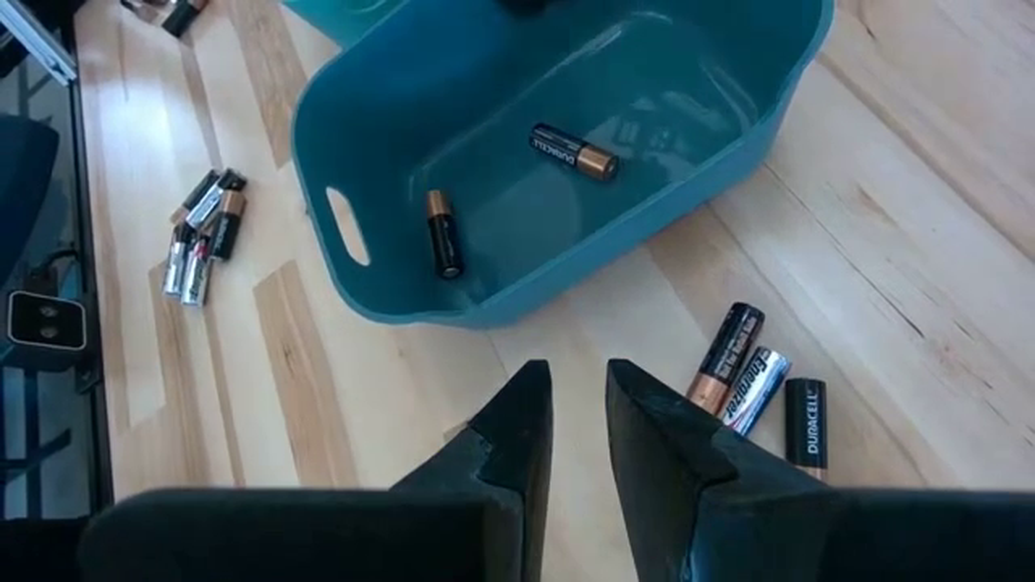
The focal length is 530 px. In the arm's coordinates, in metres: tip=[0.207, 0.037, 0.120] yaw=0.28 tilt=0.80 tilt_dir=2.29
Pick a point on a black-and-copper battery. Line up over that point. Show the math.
Black-and-copper battery: at (561, 146)
Spot straight below the gripper: (677, 436)
Gap right in the picture ~ -0.041 m
Gap up in the picture ~ 0.144 m
Picture right, in the arm's axes = (cos(yaw), sin(yaw)) = (cos(0.28), sin(0.28)) = (0.961, 0.276)
Picture up, in the arm's axes = (-sin(yaw), cos(yaw)) = (-0.276, 0.961)
Move = gap right * picture right + gap up * picture up = -0.041 * (0.961, 0.276) + 0.144 * (-0.276, 0.961) = (-0.079, 0.127) m
New position = tip + move = (0.207, 0.037) + (-0.079, 0.127) = (0.128, 0.164) m
Distance to move = sqrt((-0.079)**2 + 0.127**2) = 0.150 m
Lined up before moving (within 0.02 m)? 0.150 >= 0.02, so no
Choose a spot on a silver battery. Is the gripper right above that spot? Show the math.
Silver battery: at (756, 385)
Spot straight below the gripper: (677, 436)
Gap right in the picture ~ 0.033 m
Gap up in the picture ~ 0.018 m
Picture right, in the arm's axes = (cos(yaw), sin(yaw)) = (cos(0.28), sin(0.28)) = (0.961, 0.276)
Picture up, in the arm's axes = (-sin(yaw), cos(yaw)) = (-0.276, 0.961)
Move = gap right * picture right + gap up * picture up = 0.033 * (0.961, 0.276) + 0.018 * (-0.276, 0.961) = (0.027, 0.026) m
New position = tip + move = (0.207, 0.037) + (0.027, 0.026) = (0.234, 0.063) m
Distance to move = sqrt(0.027**2 + 0.026**2) = 0.037 m
Lined up (within 0.02 m)? 0.037 >= 0.02, so no
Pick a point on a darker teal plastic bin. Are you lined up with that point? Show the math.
Darker teal plastic bin: at (659, 78)
Spot straight below the gripper: (677, 436)
Gap right in the picture ~ 0.010 m, ignoring height (the point only appears left of the landing spot because of the viewpoint)
Gap up in the picture ~ 0.176 m
Picture right, in the arm's axes = (cos(yaw), sin(yaw)) = (cos(0.28), sin(0.28)) = (0.961, 0.276)
Picture up, in the arm's axes = (-sin(yaw), cos(yaw)) = (-0.276, 0.961)
Move = gap right * picture right + gap up * picture up = 0.010 * (0.961, 0.276) + 0.176 * (-0.276, 0.961) = (-0.039, 0.172) m
New position = tip + move = (0.207, 0.037) + (-0.039, 0.172) = (0.168, 0.209) m
Distance to move = sqrt((-0.039)**2 + 0.172**2) = 0.176 m
Lined up (within 0.02 m)? 0.176 >= 0.02, so no
